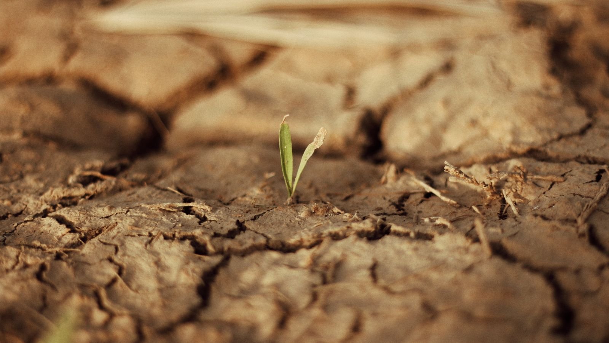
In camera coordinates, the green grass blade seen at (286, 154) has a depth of 208 millimeters.
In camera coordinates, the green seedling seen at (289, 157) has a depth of 208 millimeters.
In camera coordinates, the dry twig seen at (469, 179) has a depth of 204 millimeters.
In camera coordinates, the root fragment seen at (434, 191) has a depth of 207 millimeters.
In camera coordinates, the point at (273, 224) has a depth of 196 millimeters.
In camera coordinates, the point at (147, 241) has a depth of 186 millimeters.
